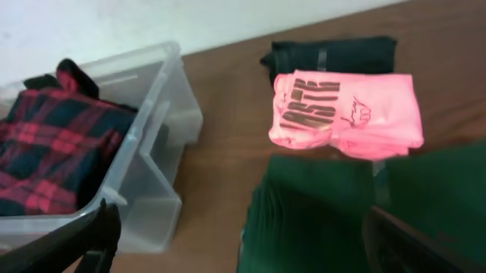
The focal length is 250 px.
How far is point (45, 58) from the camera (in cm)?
66.7
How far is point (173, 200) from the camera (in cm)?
32.5
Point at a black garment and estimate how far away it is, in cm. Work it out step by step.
Position in the image: (333, 52)
Endpoints: (261, 64), (395, 51)
Span in pixels = √((395 - 261)² + (64 - 51)²) = 135 px
Physical span ≈ 22.0 cm
Distance = focal length × physical span / span in pixels = 250 × 22.0 / 135 = 40.7 cm
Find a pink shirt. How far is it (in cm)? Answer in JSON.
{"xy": [345, 114], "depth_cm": 30.9}
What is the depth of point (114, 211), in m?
0.09
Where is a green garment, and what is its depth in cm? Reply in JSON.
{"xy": [319, 216], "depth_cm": 23.4}
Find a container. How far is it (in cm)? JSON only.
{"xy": [164, 164], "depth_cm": 35.1}
